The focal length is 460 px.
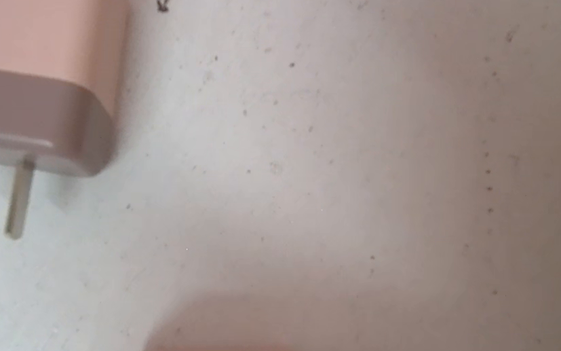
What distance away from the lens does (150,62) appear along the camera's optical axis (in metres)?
0.110

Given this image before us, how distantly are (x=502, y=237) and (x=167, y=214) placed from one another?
0.266ft

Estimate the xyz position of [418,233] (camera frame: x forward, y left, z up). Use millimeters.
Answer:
(114, -33, -13)

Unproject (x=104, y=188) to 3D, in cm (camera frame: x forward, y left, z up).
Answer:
(10.4, 4.2, -0.3)

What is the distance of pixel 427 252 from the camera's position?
0.373ft

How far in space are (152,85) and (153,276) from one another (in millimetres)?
43

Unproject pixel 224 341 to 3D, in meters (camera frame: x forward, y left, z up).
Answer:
(0.104, 0.014, -0.036)

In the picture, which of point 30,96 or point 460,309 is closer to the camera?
point 30,96

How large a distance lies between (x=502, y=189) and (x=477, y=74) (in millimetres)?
27

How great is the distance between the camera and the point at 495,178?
0.389 ft

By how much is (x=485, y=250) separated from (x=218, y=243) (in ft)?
0.212

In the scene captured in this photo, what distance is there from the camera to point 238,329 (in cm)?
10.5

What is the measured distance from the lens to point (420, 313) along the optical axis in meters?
0.112

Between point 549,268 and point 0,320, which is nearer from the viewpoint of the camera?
point 0,320

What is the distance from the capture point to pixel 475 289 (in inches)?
4.50

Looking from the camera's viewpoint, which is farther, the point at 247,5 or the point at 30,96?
the point at 247,5

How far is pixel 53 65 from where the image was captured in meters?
0.087

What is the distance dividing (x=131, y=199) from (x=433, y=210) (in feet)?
0.239

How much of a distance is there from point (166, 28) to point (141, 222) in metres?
0.044

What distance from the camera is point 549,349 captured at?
11.5 cm

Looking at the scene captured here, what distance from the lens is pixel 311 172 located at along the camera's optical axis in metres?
0.112
